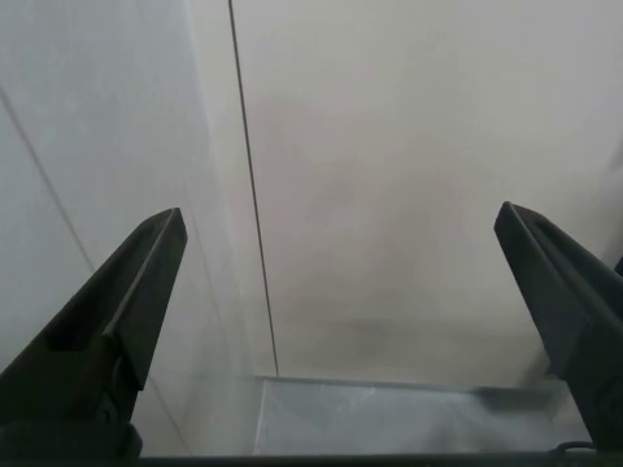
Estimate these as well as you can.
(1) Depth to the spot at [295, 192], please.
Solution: roughly 15.5 in
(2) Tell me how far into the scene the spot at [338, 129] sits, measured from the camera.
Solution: roughly 13.7 in
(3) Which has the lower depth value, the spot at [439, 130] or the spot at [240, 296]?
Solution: the spot at [439, 130]
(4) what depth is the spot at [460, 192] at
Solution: roughly 15.5 in
